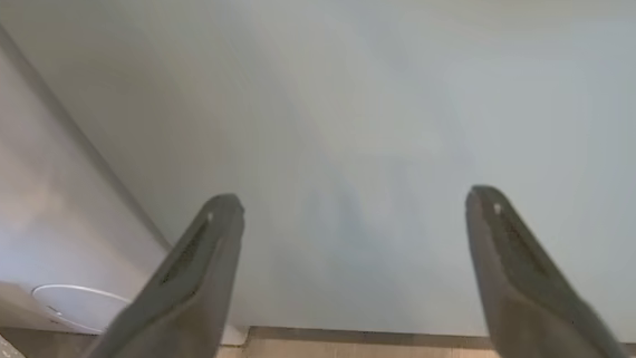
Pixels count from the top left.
Which is nearest the camera out of pixel [80, 325] and pixel [599, 21]?
pixel [599, 21]
Length of the straight line joining pixel [599, 21] and pixel [418, 71]?
approximately 6.6 cm
Estimate the distance from the camera to pixel [418, 71].
approximately 20.7 cm
Please compute the straight-line distance between pixel [117, 16] and pixel [80, 325].
approximately 39.4 cm
Estimate the true distance between pixel [28, 32] and pixel [301, 319].
approximately 28.6 cm
Depth check: which is nearer the camera, pixel [28, 32] or pixel [301, 319]?
pixel [28, 32]
